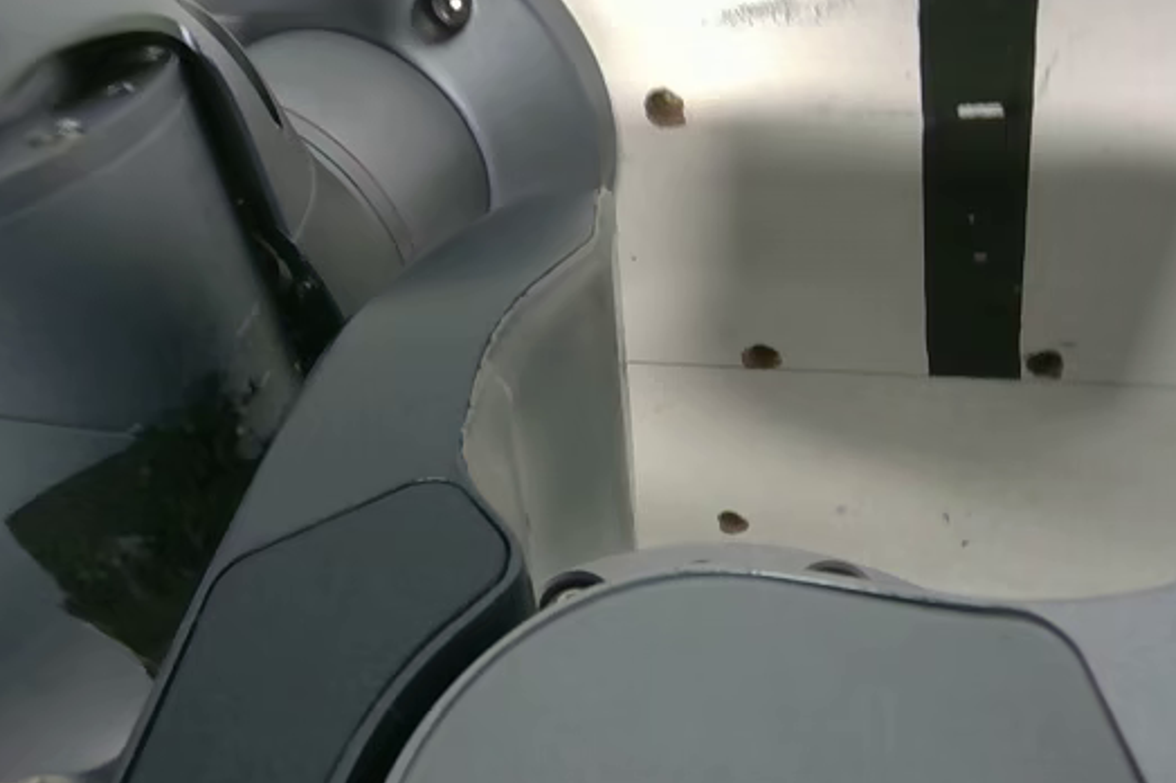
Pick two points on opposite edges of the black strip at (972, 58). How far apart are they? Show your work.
Real size ≈ 1.9 cm
Edges: (923, 58), (1033, 58)
Size in pixels = 1033 − 923 = 110 px
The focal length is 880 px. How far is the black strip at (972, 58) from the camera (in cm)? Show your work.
Distance = focal length × real size ÷ size in pixels = 880 × 1.9 ÷ 110 = 15.2 cm
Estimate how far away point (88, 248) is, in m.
0.10
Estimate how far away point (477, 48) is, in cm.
17.4
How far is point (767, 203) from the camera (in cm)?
19.4
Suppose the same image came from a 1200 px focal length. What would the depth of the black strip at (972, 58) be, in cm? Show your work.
Distance = focal length × real size ÷ size in pixels = 1200 × 1.9 ÷ 110 = 20.7 cm
